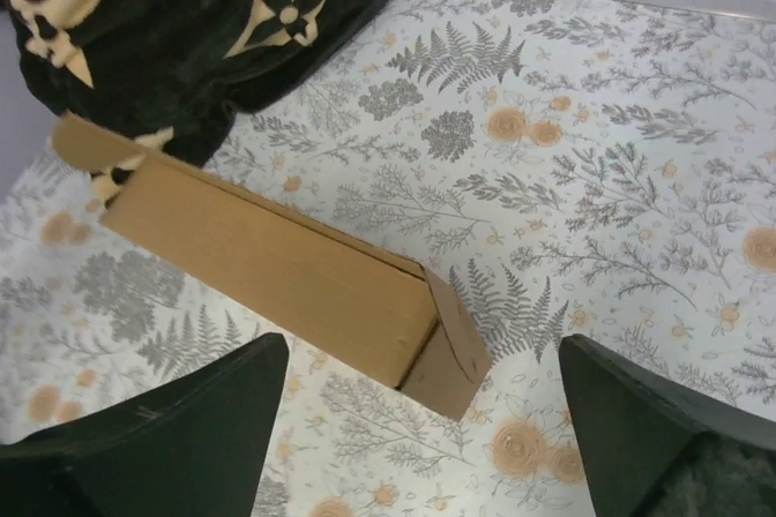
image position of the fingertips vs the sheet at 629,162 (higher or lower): Lower
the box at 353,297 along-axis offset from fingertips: 93 mm
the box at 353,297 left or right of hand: Left
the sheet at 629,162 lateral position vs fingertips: Right: 192 mm
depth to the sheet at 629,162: 466 mm
